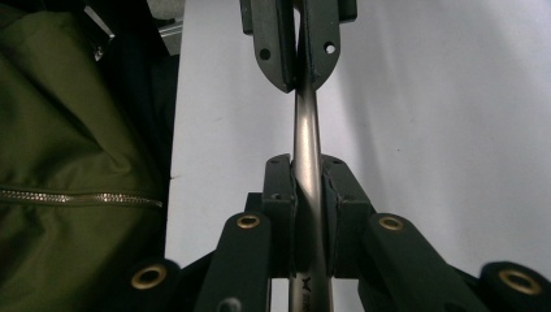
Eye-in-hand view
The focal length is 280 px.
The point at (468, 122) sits 144 millimetres from the camera.
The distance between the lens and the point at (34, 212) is 201 millimetres.
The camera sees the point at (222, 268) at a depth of 50 millimetres.
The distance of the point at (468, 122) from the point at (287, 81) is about 110 millimetres.
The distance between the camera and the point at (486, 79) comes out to 150 millimetres.
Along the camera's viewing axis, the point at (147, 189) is 220 millimetres out.
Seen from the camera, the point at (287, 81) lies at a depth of 88 millimetres.
